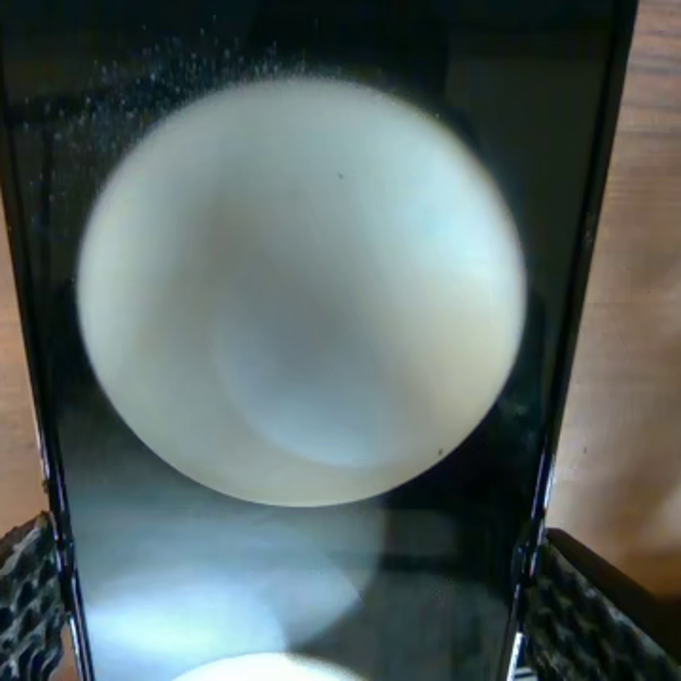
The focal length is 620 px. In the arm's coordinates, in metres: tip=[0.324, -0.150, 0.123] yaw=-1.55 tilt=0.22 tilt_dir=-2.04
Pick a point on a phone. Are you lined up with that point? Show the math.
Phone: pixel (227, 587)
Spot straight below the gripper: (302, 558)
Gap right in the image ≈ -0.011 m
Gap up in the image ≈ -0.004 m
Image right, in the arm's axes = (cos(yaw), sin(yaw)) = (cos(-1.55), sin(-1.55)) = (0.021, -1.000)
Image up, in the arm's axes = (-sin(yaw), cos(yaw)) = (1.000, 0.021)
Move = gap right · image right + gap up · image up = -0.011 · (0.021, -1.000) + (-0.004) · (1.000, 0.021) = (-0.004, 0.011) m
New position = tip + move = (0.324, -0.150) + (-0.004, 0.011) = (0.320, -0.139) m
Length of the move = √((-0.004)² + 0.011²) = 0.012 m
Lined up (within 0.02 m)? 0.012 < 0.02, so yes
